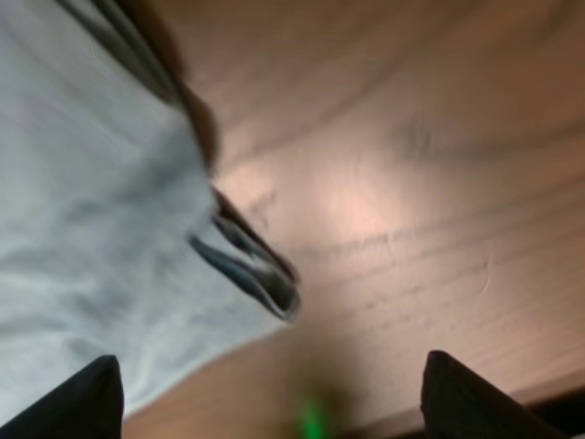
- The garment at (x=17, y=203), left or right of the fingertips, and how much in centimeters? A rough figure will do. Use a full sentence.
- The off-center distance of the garment at (x=17, y=203) from the gripper centerline is 10 cm to the left.
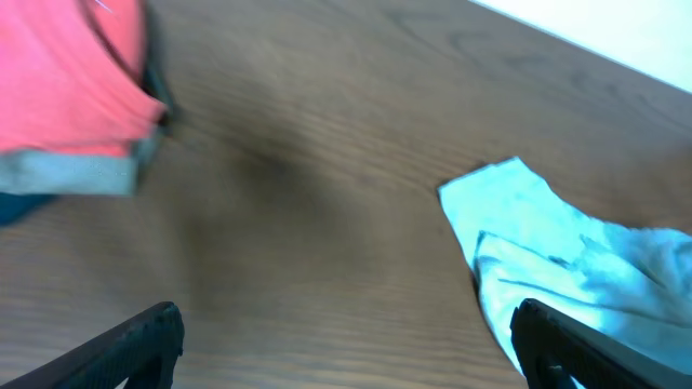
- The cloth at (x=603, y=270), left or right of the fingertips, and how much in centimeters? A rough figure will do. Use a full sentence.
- The off-center distance of the cloth at (x=603, y=270) from the gripper centerline is 30 cm to the right.
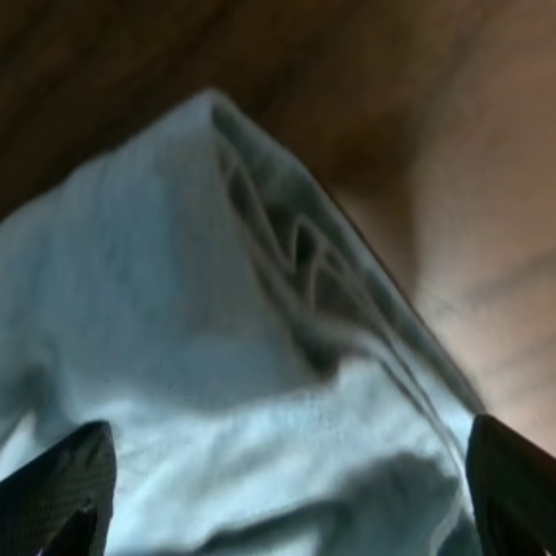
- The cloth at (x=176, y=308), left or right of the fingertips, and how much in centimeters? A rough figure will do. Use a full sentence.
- The off-center distance of the cloth from the gripper centerline is 2 cm to the left.
